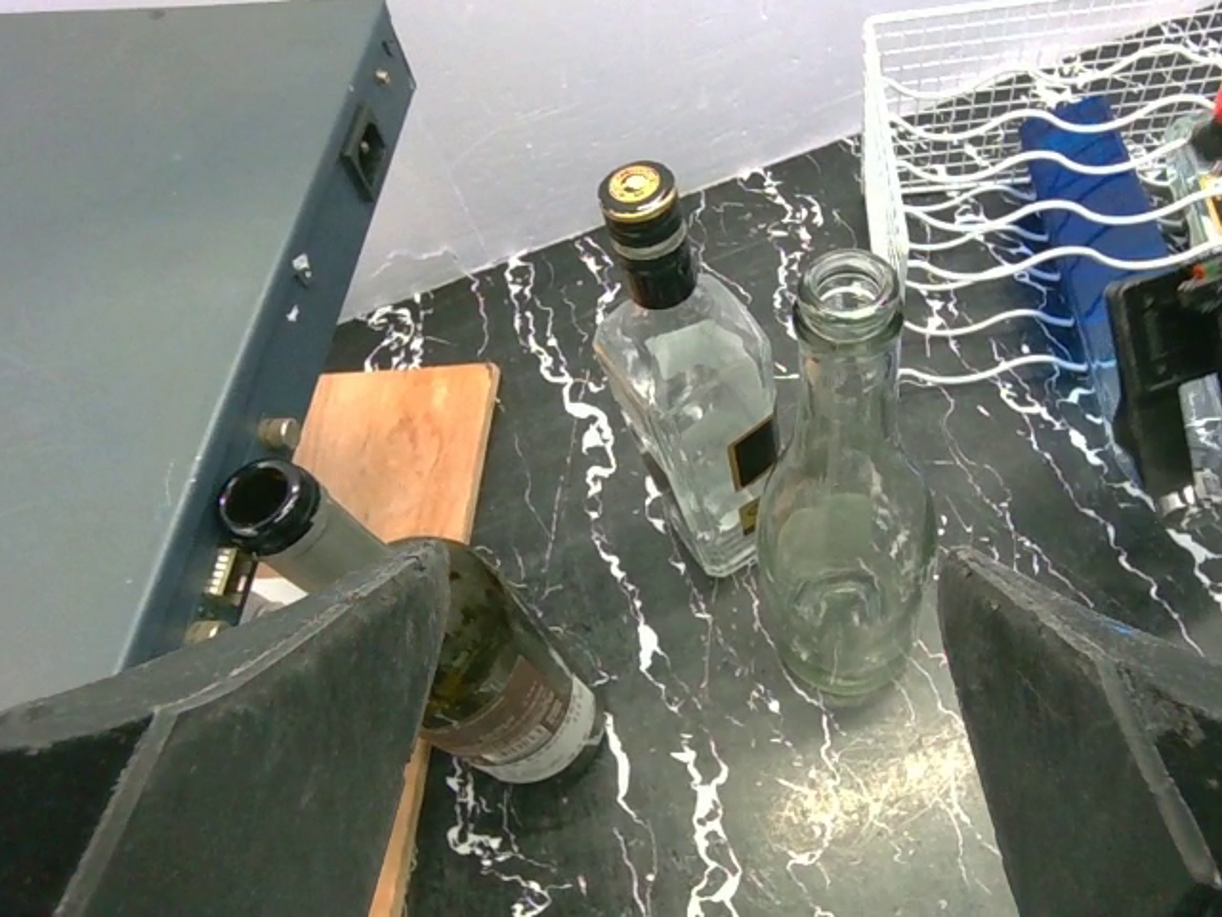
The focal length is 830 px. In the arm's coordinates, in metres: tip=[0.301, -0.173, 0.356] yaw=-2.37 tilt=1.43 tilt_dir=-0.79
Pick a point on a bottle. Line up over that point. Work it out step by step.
Bottle: pixel (680, 344)
Going straight down, the gripper lands at: (782, 835)
Error right in the picture ≈ -0.023 m
Error up in the picture ≈ 0.162 m
Picture right, in the arm's axes = (cos(yaw), sin(yaw)) = (cos(-2.37), sin(-2.37)) = (-0.717, -0.697)
Picture up, in the arm's axes = (-sin(yaw), cos(yaw)) = (0.697, -0.717)
Move = error right · picture right + error up · picture up = -0.023 · (-0.717, -0.697) + 0.162 · (0.697, -0.717) = (0.129, -0.100) m
Target = tip + move = (0.301, -0.173) + (0.129, -0.100) = (0.430, -0.273) m
Distance to move = √(0.129² + (-0.100)²) = 0.163 m
Already lined up (within 0.02 m)? 0.163 ≥ 0.02, so no
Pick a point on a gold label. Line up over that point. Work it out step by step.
Gold label: pixel (636, 180)
Going straight down, the gripper lands at: (782, 835)
Error right in the picture ≈ -0.029 m
Error up in the picture ≈ 0.179 m
Picture right, in the arm's axes = (cos(yaw), sin(yaw)) = (cos(-2.37), sin(-2.37)) = (-0.717, -0.697)
Picture up, in the arm's axes = (-sin(yaw), cos(yaw)) = (0.697, -0.717)
Move = error right · picture right + error up · picture up = -0.029 · (-0.717, -0.697) + 0.179 · (0.697, -0.717) = (0.146, -0.108) m
Target = tip + move = (0.301, -0.173) + (0.146, -0.108) = (0.447, -0.281) m
Distance to move = √(0.146² + (-0.108)²) = 0.182 m
Already lined up (within 0.02 m)? 0.182 ≥ 0.02, so no
